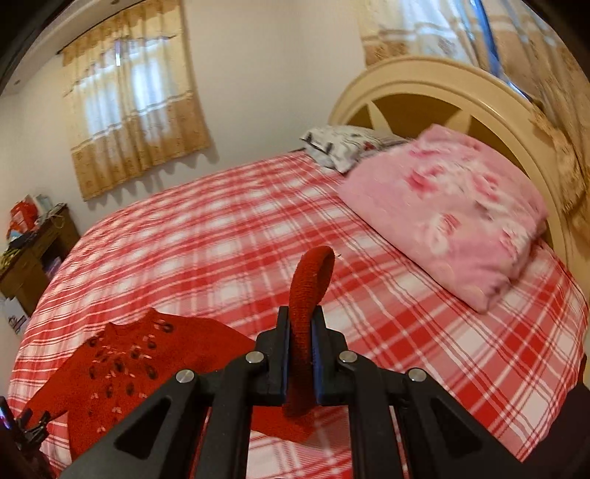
What's nearer the camera in this picture, the point at x=171, y=246 or the point at x=230, y=158?
Answer:
The point at x=171, y=246
For this image, is the point at x=382, y=260 less than 70 cm away from the camera? (yes/no)
Answer:
Yes
Compute the depth of the point at x=342, y=241 in camera coordinates. Report lengths in cm.
Answer:
About 51.7 cm
Measure how far the point at x=171, y=246 and the point at x=343, y=220 are from each other. Report lengths in cm.
Answer:
About 51.6 cm
Between the point at x=382, y=260 and the point at x=385, y=105, how far is it in cm?
Answer:
About 86.2 cm
Could you estimate how far the point at x=290, y=125 is from the camera in cm?
Answer:
About 190.1 cm
The point at x=343, y=220 is less than 34 cm from camera, true? (yes/no)
Answer:
No
